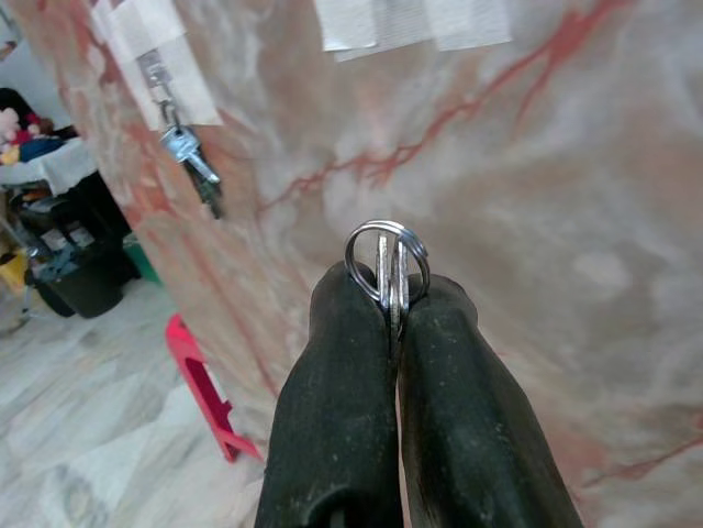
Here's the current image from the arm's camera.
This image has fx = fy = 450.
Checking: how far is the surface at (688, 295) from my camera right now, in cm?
19.8
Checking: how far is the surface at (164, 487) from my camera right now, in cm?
109.2
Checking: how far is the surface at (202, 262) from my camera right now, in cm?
46.0
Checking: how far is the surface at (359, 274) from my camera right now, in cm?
8.8
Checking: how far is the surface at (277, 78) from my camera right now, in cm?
26.9
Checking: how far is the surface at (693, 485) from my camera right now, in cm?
25.1
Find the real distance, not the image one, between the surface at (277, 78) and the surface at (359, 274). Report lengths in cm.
22.1
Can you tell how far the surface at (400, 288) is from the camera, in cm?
8.2
